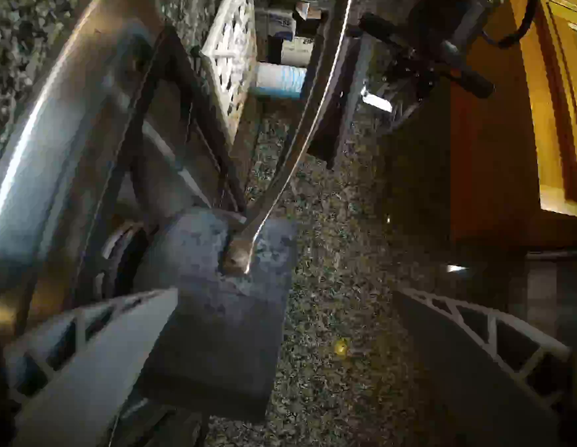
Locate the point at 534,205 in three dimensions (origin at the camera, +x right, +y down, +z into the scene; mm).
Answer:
(352, -23, 425)

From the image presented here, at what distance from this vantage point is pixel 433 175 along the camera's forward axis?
28.28 inches

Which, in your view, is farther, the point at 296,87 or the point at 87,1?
the point at 296,87

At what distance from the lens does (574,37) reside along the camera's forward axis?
1.537 feet

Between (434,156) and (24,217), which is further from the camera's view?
(434,156)

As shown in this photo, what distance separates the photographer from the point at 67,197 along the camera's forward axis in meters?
0.148

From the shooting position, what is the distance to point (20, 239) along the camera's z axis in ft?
0.408

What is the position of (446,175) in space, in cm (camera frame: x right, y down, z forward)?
(36.3, -10.8, 71.8)

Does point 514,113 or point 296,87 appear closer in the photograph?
point 514,113

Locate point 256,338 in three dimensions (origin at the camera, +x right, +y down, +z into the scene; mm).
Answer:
(-17, 62, 172)

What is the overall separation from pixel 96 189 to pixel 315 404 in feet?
1.998

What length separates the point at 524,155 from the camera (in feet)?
1.509

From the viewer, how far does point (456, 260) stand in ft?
2.209

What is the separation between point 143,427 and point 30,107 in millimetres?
270

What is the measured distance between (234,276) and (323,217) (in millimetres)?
527

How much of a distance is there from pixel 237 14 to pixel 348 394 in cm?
65.7

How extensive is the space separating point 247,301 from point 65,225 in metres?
0.099

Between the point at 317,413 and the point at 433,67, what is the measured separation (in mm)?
610

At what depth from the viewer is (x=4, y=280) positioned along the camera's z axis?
0.118m

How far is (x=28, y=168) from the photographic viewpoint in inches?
4.87

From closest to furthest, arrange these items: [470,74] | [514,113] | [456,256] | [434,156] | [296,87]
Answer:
[470,74], [514,113], [296,87], [456,256], [434,156]

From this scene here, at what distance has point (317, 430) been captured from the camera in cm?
59.7

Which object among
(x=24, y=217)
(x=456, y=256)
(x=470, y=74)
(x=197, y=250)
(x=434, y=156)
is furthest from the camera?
(x=434, y=156)
